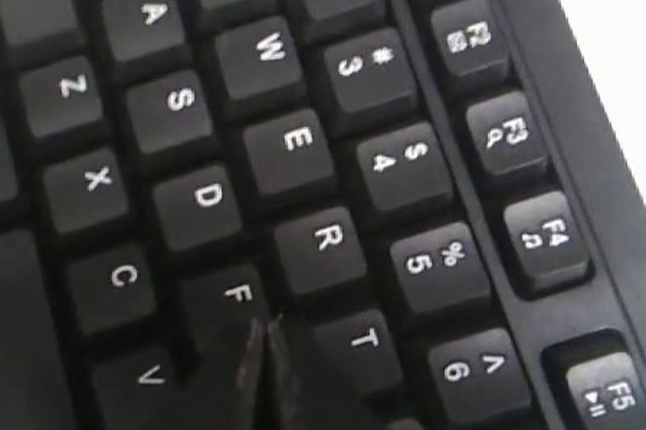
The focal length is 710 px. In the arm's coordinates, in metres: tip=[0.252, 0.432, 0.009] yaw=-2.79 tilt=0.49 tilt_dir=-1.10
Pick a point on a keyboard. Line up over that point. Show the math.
Keyboard: at (174, 108)
Spot straight below the gripper: (265, 405)
Offset right in the image: about -0.019 m
Offset up in the image: about 0.054 m
Image right, in the arm's axes = (cos(yaw), sin(yaw)) = (cos(-2.79), sin(-2.79)) = (-0.939, -0.344)
Image up, in the arm's axes = (-sin(yaw), cos(yaw)) = (0.344, -0.939)
Move = offset right * image right + offset up * image up = -0.019 * (-0.939, -0.344) + 0.054 * (0.344, -0.939) = (0.036, -0.044) m
Target = tip + move = (0.252, 0.432) + (0.036, -0.044) = (0.288, 0.388) m
Distance to move = sqrt(0.036^2 + (-0.044)^2) = 0.057 m
Lined up to begin with (within 0.02 m)? 0.057 >= 0.02, so no
